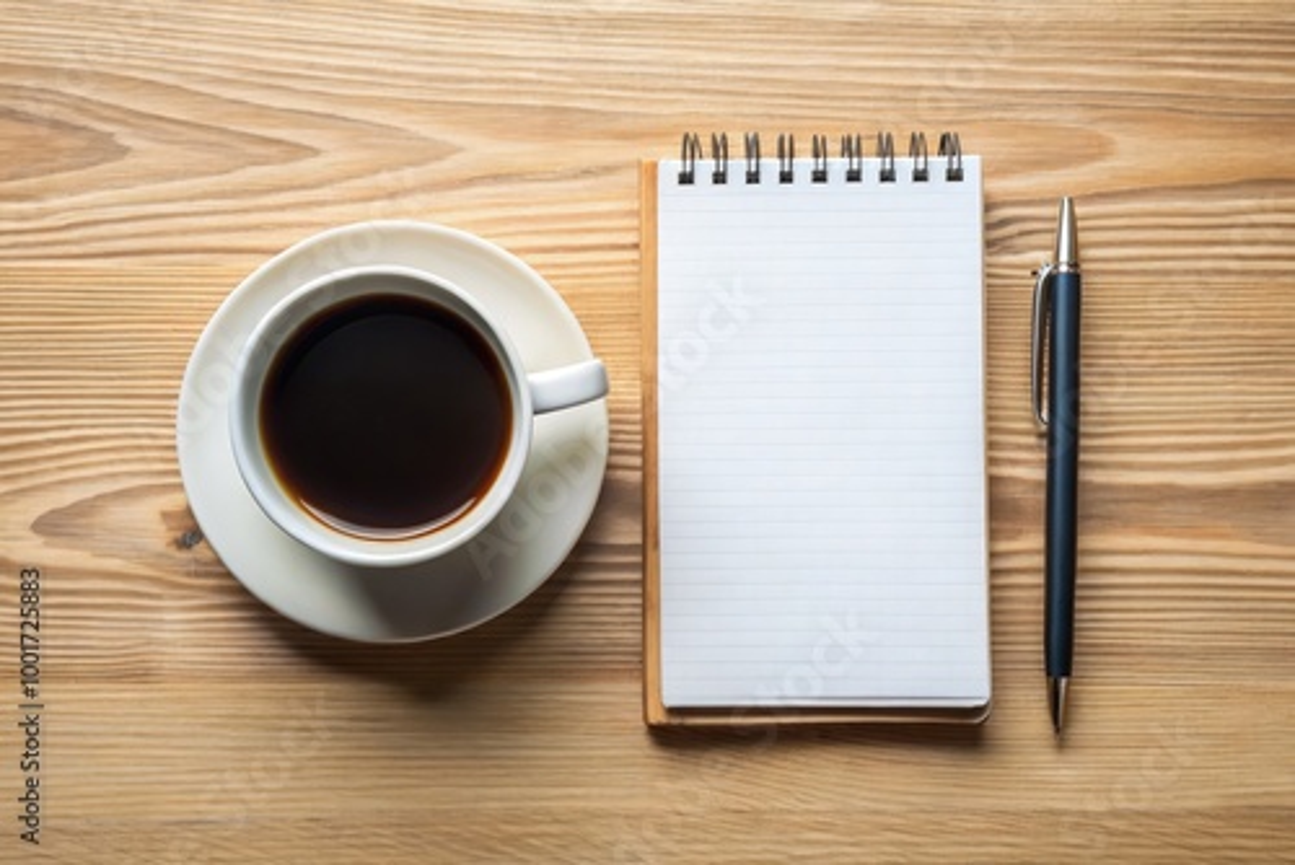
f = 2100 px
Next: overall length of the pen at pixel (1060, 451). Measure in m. roughly 0.150 m
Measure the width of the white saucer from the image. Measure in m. roughly 0.115 m
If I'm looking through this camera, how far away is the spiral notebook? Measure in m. roughly 0.590 m
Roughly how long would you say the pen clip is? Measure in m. roughly 0.046 m
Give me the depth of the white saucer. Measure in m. roughly 0.569 m
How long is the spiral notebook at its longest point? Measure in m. roughly 0.163 m
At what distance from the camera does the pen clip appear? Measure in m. roughly 0.595 m
